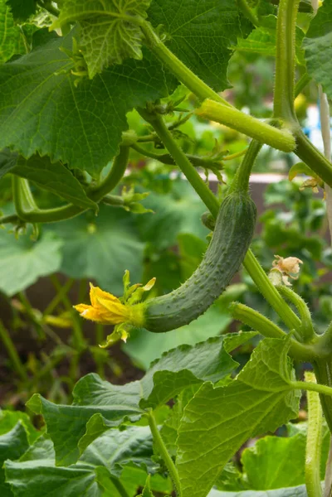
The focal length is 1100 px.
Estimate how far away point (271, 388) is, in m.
0.662
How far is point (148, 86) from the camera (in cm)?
70.5
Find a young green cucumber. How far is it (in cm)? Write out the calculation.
Location: (208, 267)
Opposite edges: (163, 330), (253, 203)
Apparent span = √((253 - 163)² + (330 - 203)²) = 156 px
Real span ≈ 9.0 cm
Depth = focal length × real span / apparent span = 1100 × 9.0 / 156 = 63.5 cm
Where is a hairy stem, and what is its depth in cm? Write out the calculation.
Location: (182, 161)
Opposite edges: (143, 109), (217, 212)
Apparent span = √((217 - 143)² + (212 - 109)²) = 127 px
Real span ≈ 8.2 cm
Depth = focal length × real span / apparent span = 1100 × 8.2 / 127 = 71.0 cm
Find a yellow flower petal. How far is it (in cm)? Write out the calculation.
Location: (100, 295)
Opposite edges: (90, 292), (120, 302)
Apparent span = √((120 - 90)² + (302 - 292)²) = 32 px
Real span ≈ 1.8 cm
Depth = focal length × real span / apparent span = 1100 × 1.8 / 32 = 61.9 cm
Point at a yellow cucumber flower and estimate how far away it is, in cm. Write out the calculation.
Location: (117, 308)
Opposite edges: (85, 318), (153, 284)
Apparent span = √((153 - 85)² + (318 - 284)²) = 76 px
Real span ≈ 4.4 cm
Depth = focal length × real span / apparent span = 1100 × 4.4 / 76 = 63.7 cm
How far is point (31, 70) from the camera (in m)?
0.715
